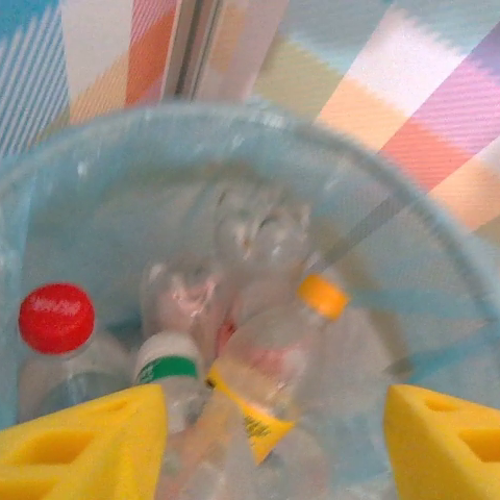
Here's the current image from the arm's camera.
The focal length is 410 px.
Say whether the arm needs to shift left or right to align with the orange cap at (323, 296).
With the gripper as reference, the orange cap at (323, 296) sits to the right.

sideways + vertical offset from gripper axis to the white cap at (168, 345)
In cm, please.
Aligning the claw with the white cap at (168, 345) in the end effector's frame takes 6.2 centimeters to the left and 8.3 centimeters down.

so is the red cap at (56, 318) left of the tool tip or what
Yes.

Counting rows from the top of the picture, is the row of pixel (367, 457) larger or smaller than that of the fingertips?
The row number is larger for pixel (367, 457).

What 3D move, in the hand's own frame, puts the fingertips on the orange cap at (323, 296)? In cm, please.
The TCP reaches the orange cap at (323, 296) after a tool-frame translation of 3.0 centimeters to the right, 5.7 centimeters down and 13.7 centimeters forward.

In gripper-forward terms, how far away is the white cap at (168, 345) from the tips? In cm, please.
Counting only the direction the gripper points, the white cap at (168, 345) is ahead of the jaw tips by 12.4 centimeters.

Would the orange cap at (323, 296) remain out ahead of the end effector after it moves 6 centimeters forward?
Yes.

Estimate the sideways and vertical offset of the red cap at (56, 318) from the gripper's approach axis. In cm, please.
The alignment correction needed for the red cap at (56, 318) in the gripper frame is 9.4 centimeters to the left and 3.1 centimeters down.

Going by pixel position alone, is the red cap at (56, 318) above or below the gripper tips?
The red cap at (56, 318) appears above the gripper tips in the image.

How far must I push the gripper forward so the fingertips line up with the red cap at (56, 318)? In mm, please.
To be level with the red cap at (56, 318), the gripper must still advance 78 millimeters.

